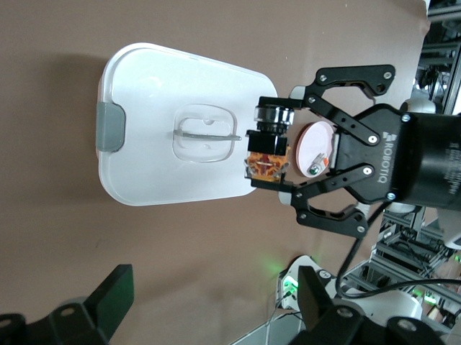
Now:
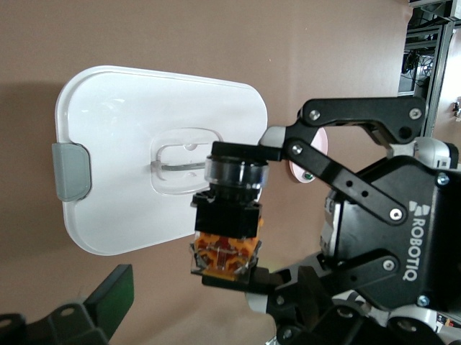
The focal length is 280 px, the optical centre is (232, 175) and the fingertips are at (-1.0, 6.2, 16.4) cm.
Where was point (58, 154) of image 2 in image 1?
[102, 111]
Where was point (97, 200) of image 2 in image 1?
[127, 155]
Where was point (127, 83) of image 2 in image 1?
[162, 59]
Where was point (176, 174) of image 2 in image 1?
[193, 144]
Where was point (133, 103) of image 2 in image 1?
[165, 78]
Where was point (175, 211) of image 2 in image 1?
[190, 176]
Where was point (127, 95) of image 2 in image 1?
[160, 70]
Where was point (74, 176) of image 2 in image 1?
[112, 131]
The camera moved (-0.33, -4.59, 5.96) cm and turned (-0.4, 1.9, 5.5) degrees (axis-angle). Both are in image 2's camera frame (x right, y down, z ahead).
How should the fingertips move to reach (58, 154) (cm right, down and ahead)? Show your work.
In image 1: (102, 111)
Lens distortion: small
Corrected for the turn = (102, 111) rotated by (0.4, -1.9, -5.5) degrees = (85, 121)
Parallax in y = 121 - 154 = -33 px
Pixels from centre = 121 - 175 = -54 px
Depth = (focal length * move down - pixels from centre * move ahead) / parallax = (280 * (-4.59) - (-54) * 5.96) / (-33) = (-1285.2 - (-321.84)) / (-33) = -963.36 / (-33) = 29.2 cm
Right of the camera: about -18.3 cm
Down from the camera: about -2.3 cm
Offset = (right, down, depth) - fingertips = (-18.3, -2.3, 29.2) - (-1.0, 6.2, 16.4) = (-17.3, -8.5, 12.8) cm
Is that point where the fingertips would close? no
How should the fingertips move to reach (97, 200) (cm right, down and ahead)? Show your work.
In image 1: (127, 155)
Lens distortion: small
Corrected for the turn = (127, 155) rotated by (0.4, -1.9, -5.5) degrees = (115, 164)
Parallax in y = 164 - 200 = -36 px
Pixels from centre = 164 - 175 = -11 px
Depth = (focal length * move down - pixels from centre * move ahead) / parallax = (280 * (-4.59) - (-11) * 5.96) / (-36) = (-1285.2 - (-65.56)) / (-36) = -1219.64 / (-36) = 33.9 cm
Right of the camera: about -16.5 cm
Down from the camera: about 3.1 cm
Offset = (right, down, depth) - fingertips = (-16.5, 3.1, 33.9) - (-1.0, 6.2, 16.4) = (-15.5, -3.1, 17.5) cm
Is that point where the fingertips would close? no
